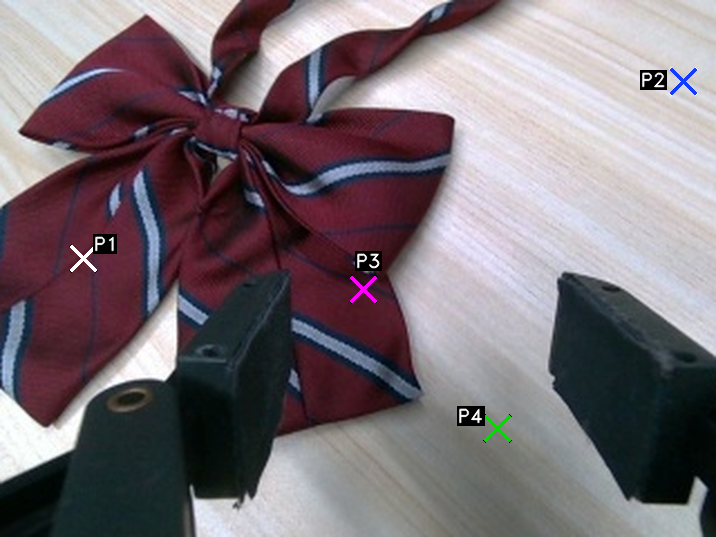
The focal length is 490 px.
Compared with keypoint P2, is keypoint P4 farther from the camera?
no
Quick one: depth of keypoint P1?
149 millimeters
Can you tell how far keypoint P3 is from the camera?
136 millimeters
